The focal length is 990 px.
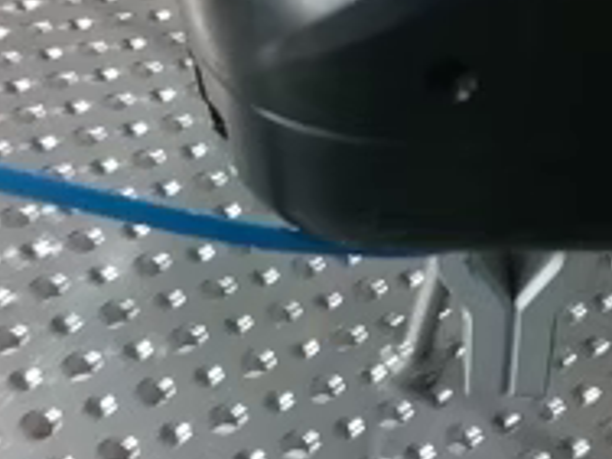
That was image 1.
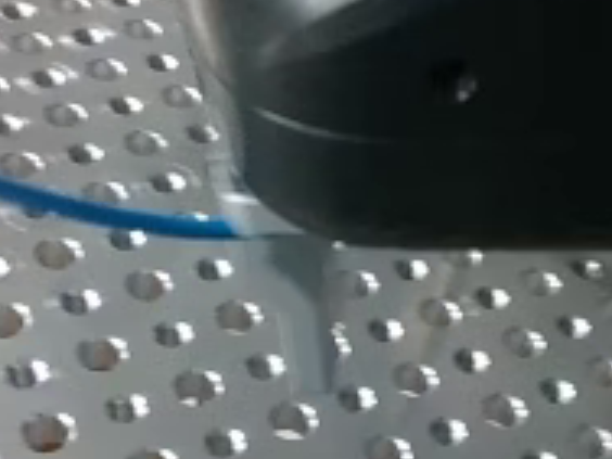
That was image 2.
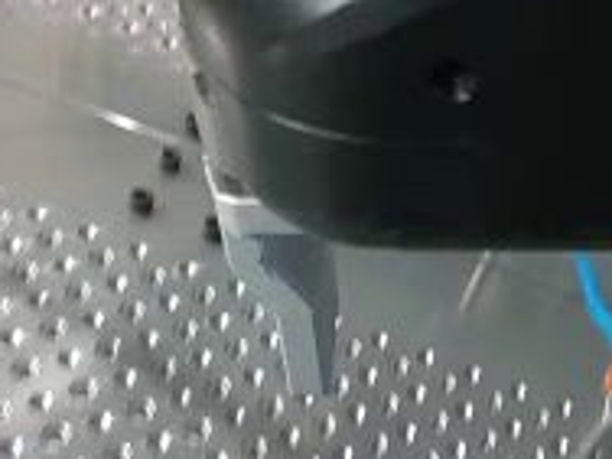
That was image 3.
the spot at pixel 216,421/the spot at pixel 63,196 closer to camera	The spot at pixel 216,421.
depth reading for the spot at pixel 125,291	38.0 cm.
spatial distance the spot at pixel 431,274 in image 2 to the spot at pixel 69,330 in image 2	7.9 cm.
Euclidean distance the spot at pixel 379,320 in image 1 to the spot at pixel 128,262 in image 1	7.3 cm.
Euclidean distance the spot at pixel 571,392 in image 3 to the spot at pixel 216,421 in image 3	14.8 cm.
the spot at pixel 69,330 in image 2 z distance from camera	20.4 cm.
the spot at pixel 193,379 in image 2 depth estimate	20.1 cm.
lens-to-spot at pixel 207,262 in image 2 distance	22.1 cm.
